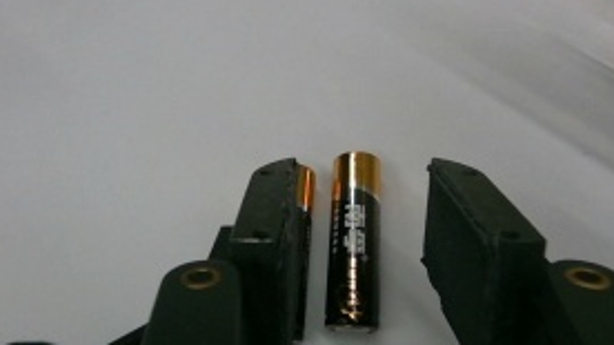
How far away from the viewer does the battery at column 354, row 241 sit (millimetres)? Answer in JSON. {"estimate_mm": 133}
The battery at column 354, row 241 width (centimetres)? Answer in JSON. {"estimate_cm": 1.3}
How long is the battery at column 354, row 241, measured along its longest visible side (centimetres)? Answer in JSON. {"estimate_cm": 5.0}
